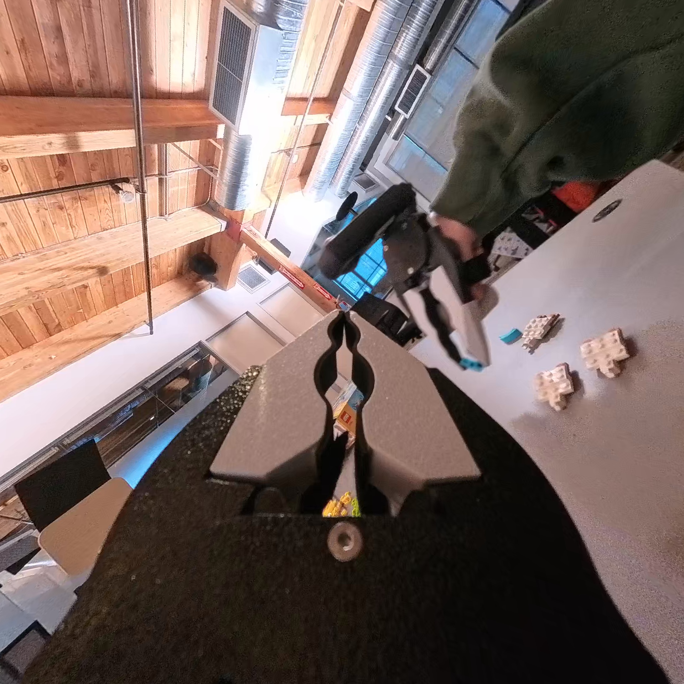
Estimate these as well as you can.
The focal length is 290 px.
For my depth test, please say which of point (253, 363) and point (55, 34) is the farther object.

Point (253, 363).

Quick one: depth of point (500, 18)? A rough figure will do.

4.7 m.

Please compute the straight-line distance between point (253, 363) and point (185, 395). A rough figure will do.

1.0 m.

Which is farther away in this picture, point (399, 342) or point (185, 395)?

Point (185, 395).

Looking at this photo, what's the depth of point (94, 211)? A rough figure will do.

2.8 m.

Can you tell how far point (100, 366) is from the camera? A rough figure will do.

3.5 m.

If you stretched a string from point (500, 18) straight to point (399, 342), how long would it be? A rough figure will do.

6.1 m.

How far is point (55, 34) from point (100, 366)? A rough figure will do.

3.0 m.

